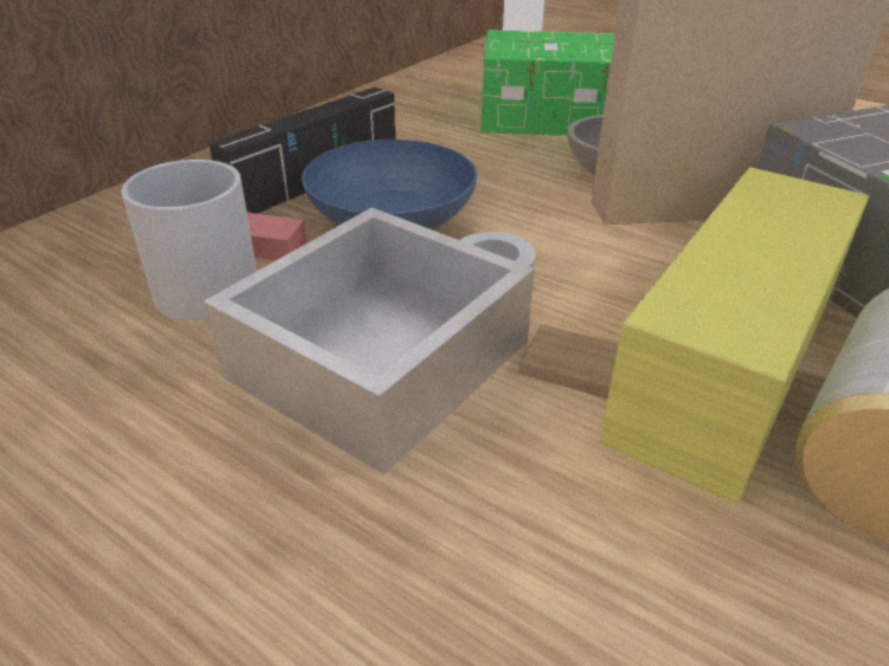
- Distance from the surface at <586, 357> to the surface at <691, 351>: 9.6 cm
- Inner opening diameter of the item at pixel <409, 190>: 11.9 cm
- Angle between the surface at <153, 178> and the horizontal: 89°
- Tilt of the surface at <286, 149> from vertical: 0°
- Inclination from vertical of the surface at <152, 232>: 0°
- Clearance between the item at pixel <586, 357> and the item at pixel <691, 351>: 0.7 cm
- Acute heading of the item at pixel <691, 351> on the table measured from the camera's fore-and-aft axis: 34°
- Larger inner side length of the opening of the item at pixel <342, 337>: 10.8 cm
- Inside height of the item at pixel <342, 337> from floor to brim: 4.0 cm
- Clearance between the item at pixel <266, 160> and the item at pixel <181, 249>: 5.8 cm
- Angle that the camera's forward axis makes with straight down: 53°
